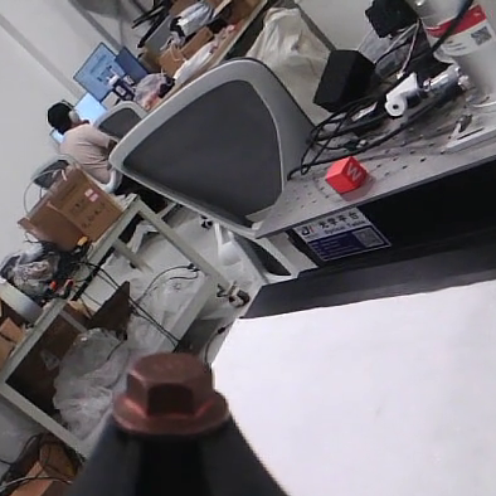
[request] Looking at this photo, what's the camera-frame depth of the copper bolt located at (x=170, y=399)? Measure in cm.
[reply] 10.2
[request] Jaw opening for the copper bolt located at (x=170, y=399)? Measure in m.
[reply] 0.017
